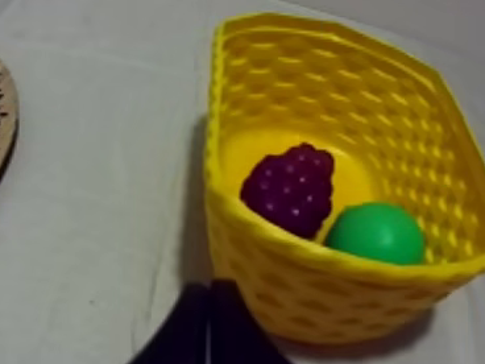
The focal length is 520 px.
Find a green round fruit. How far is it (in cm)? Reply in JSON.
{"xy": [374, 234], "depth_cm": 28.2}
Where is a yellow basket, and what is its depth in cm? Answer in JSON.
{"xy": [430, 169], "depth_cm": 34.8}
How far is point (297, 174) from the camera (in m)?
0.322
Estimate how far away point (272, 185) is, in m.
0.312
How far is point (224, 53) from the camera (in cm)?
32.8
